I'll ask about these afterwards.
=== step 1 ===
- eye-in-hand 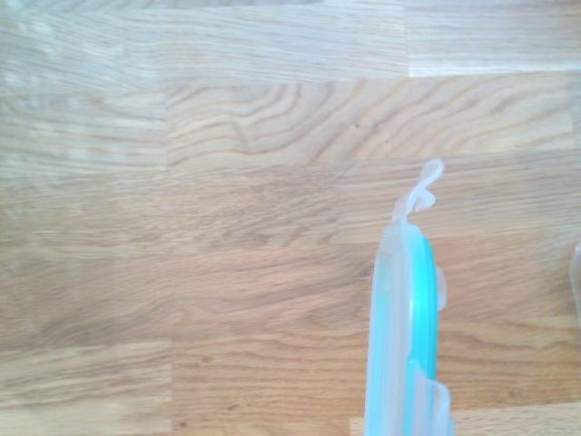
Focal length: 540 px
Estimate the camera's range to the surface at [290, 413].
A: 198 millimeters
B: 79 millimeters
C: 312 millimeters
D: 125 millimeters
C
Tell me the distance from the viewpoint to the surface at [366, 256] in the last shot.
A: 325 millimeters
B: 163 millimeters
A
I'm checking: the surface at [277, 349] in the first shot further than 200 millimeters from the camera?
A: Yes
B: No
A
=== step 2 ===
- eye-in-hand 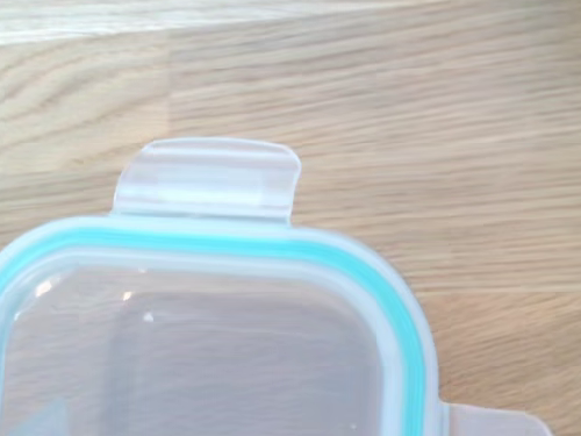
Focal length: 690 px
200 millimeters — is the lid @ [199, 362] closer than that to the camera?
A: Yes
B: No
B
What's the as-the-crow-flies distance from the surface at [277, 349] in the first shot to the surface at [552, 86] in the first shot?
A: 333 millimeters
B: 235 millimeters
B
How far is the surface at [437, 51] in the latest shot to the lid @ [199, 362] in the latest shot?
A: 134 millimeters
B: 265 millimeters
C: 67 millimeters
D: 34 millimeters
A
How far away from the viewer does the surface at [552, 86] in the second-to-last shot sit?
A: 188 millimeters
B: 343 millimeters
B
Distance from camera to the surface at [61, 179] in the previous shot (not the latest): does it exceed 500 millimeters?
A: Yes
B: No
B
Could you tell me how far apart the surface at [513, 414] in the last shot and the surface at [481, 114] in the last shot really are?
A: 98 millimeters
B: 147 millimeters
A
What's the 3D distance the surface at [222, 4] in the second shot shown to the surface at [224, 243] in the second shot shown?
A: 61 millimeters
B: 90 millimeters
B
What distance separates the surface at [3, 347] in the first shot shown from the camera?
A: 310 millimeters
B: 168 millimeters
A
